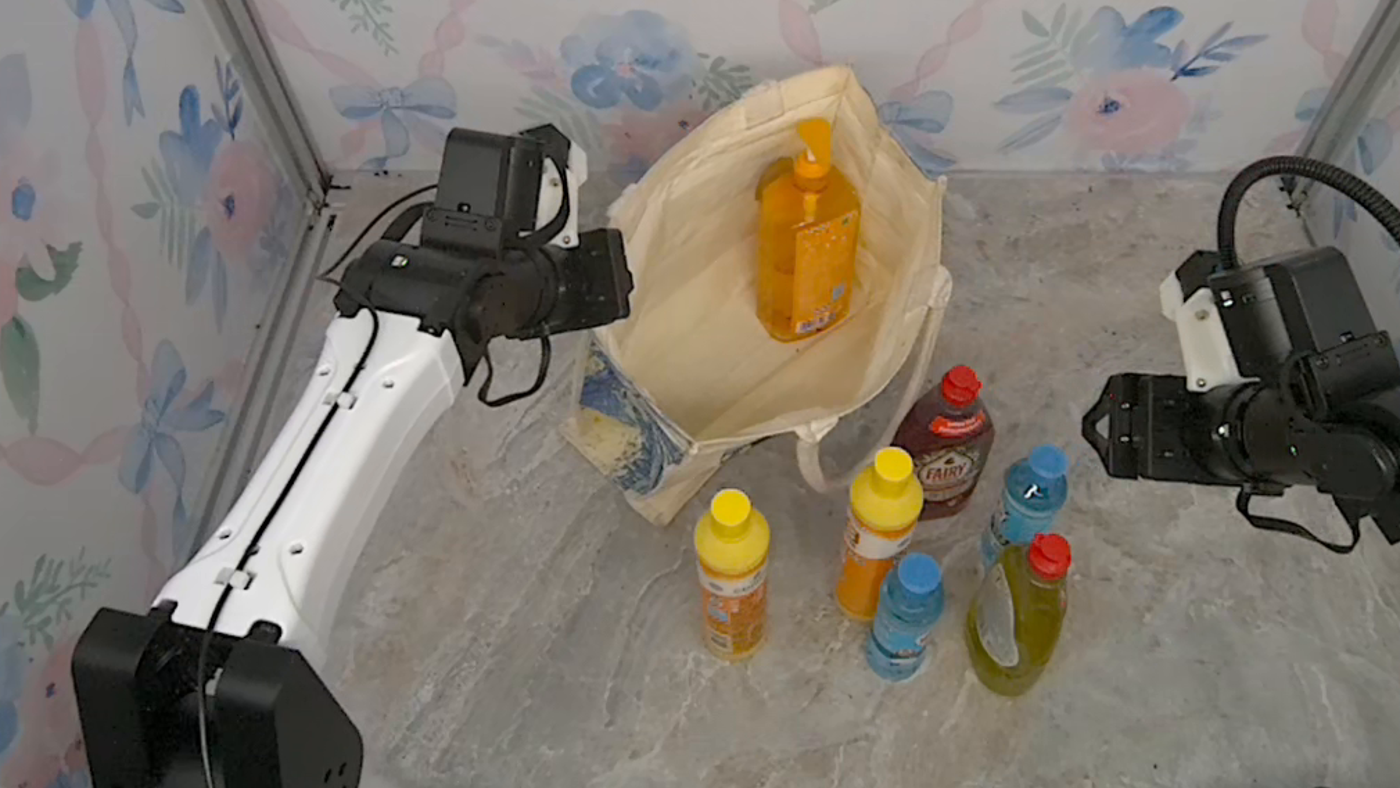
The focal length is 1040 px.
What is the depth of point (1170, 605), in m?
0.913
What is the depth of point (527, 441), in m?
1.011
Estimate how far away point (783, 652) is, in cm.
88.5
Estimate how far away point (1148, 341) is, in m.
1.092
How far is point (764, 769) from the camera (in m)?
0.825
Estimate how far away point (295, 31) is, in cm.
111.2
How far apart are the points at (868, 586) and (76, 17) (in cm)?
79.4
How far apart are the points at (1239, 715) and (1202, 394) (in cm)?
37.7
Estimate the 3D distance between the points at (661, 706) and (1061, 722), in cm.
32.8
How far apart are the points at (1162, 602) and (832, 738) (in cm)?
32.0
